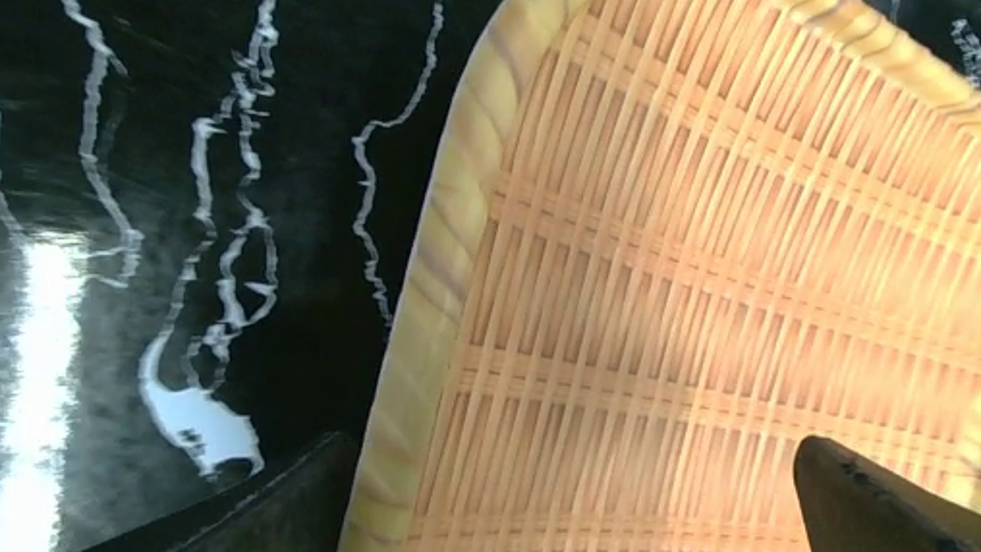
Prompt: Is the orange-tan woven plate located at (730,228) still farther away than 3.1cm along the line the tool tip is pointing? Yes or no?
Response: Yes.

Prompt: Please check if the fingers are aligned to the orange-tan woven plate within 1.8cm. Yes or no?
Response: No.

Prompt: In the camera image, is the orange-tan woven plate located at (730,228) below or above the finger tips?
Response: Above.

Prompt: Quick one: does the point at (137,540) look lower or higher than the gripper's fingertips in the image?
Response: Lower.

